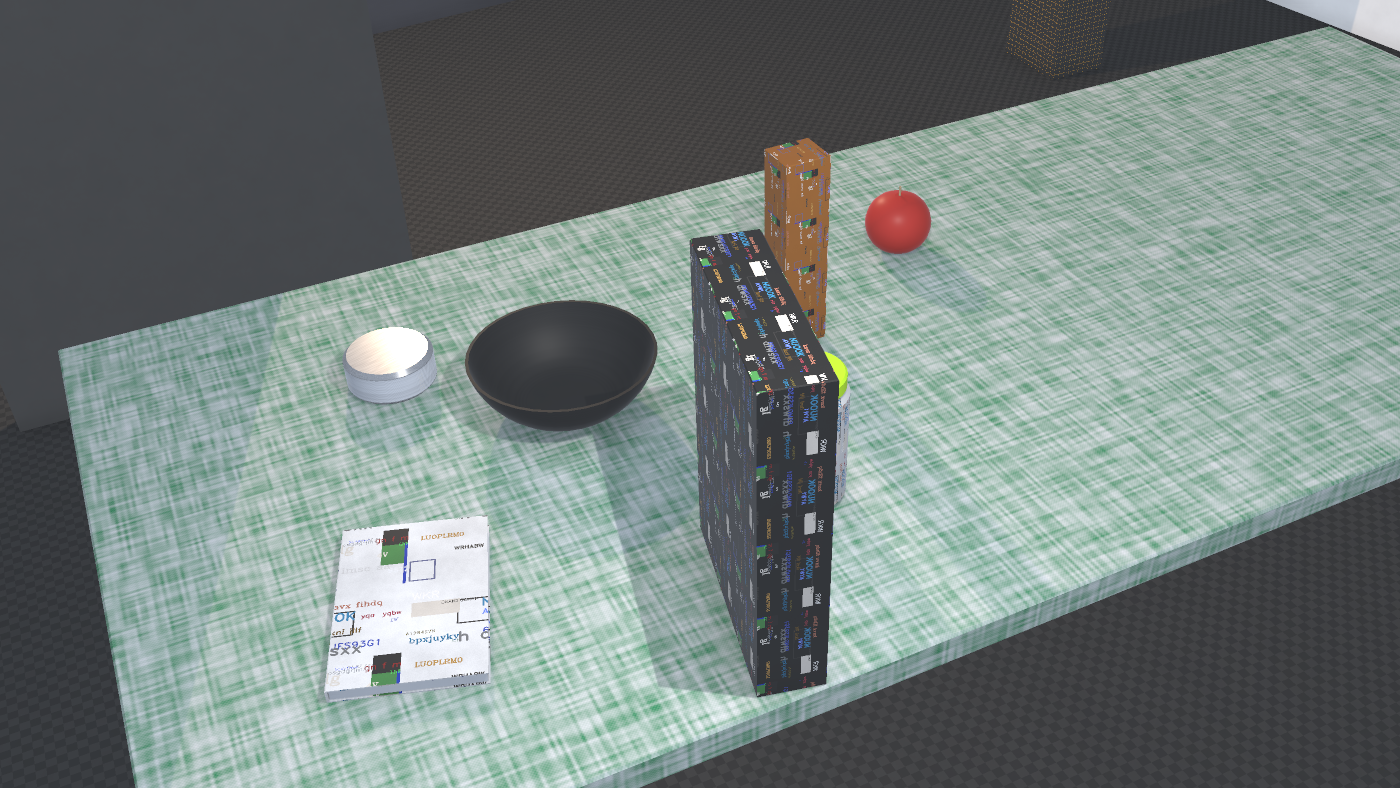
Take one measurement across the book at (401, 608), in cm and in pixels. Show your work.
Actual size ≈ 12.0 cm
Opposite edges: (333, 616), (489, 600)
Size in pixels = √((489 − 333)² + (616 − 600)²) = 157 px
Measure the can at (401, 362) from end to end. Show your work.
Actual size ≈ 8.2 cm
Opposite edges: (345, 375), (433, 355)
Size in pixels = √((433 − 345)² + (375 − 355)²) = 90 px
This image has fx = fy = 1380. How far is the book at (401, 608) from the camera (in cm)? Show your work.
Distance = focal length × actual size / size in pixels = 1380 × 12.0 / 157 = 105.5 cm
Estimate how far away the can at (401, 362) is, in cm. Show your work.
Distance = focal length × actual size / size in pixels = 1380 × 8.2 / 90 = 125.7 cm
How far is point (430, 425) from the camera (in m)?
1.266
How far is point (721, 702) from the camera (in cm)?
99.7
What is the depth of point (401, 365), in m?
1.282
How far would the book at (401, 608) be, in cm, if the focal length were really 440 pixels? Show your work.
Distance = focal length × actual size / size in pixels = 440 × 12.0 / 157 = 33.6 cm
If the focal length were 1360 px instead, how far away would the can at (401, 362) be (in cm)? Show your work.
Distance = focal length × actual size / size in pixels = 1360 × 8.2 / 90 = 123.9 cm
